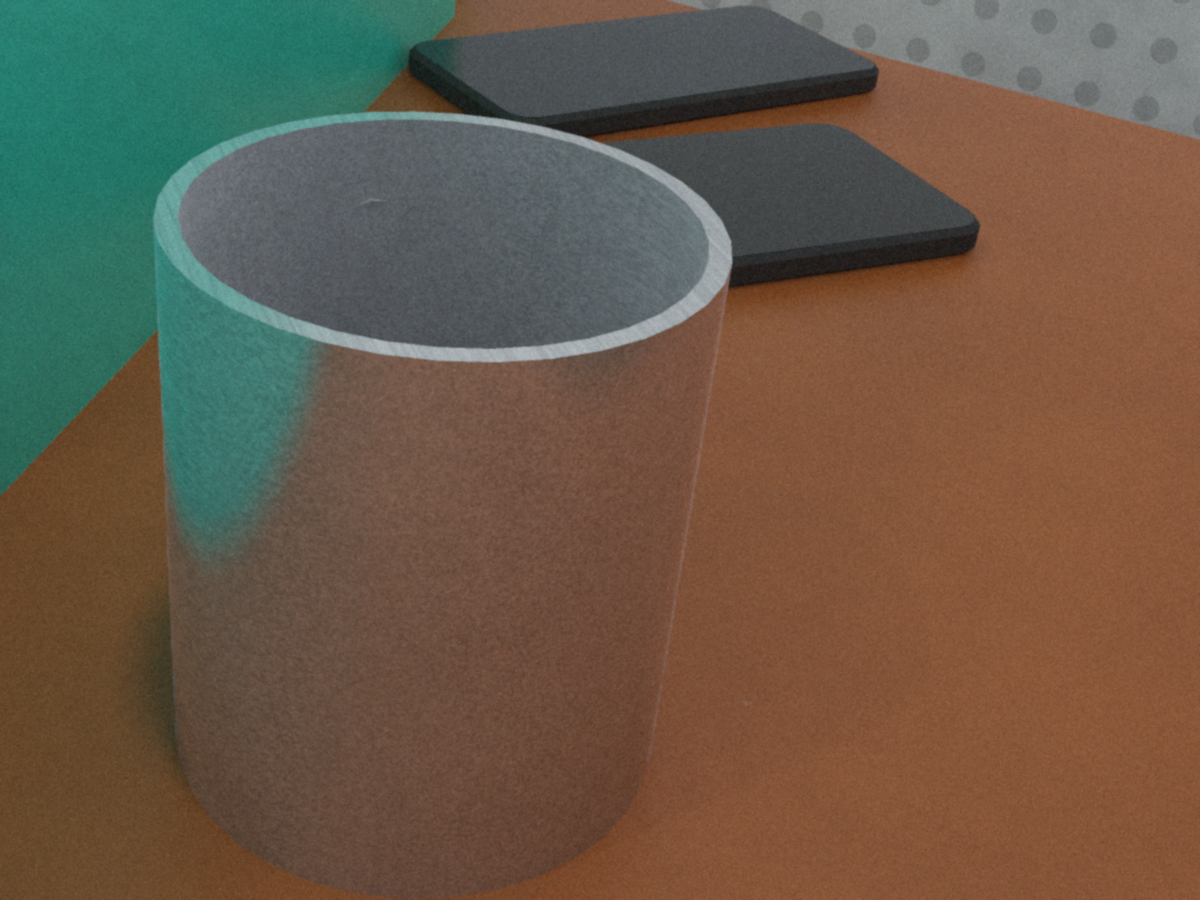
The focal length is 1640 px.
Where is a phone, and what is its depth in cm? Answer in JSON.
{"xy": [641, 70], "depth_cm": 50.6}
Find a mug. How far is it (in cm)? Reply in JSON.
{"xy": [427, 498], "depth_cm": 19.4}
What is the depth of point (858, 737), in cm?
26.9
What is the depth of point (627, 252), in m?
0.24
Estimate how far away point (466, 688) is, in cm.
21.1
